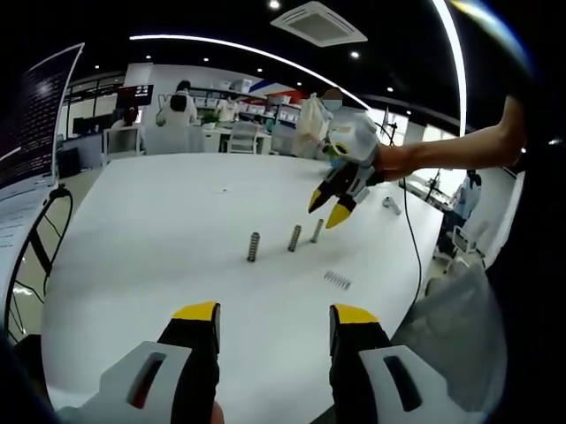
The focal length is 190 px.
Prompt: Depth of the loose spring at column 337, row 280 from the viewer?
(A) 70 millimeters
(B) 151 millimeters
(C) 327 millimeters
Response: (C)

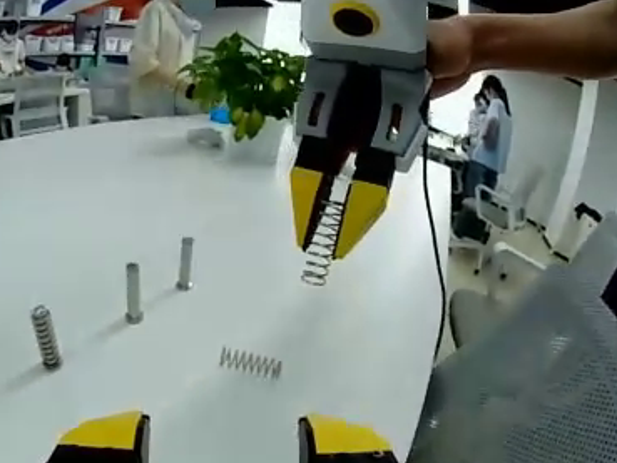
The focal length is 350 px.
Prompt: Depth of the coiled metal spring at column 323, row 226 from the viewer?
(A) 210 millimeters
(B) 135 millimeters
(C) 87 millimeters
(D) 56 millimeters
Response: (A)

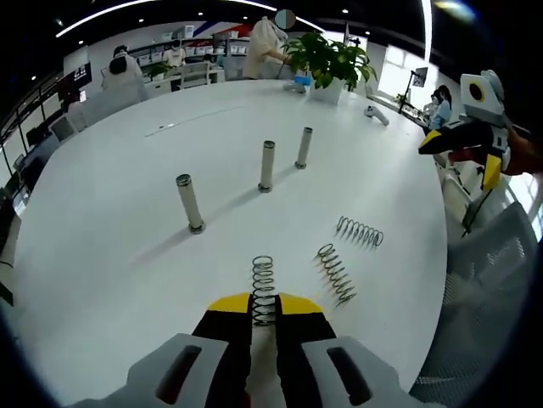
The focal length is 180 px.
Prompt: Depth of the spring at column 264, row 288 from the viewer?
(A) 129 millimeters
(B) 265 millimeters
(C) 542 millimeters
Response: (A)

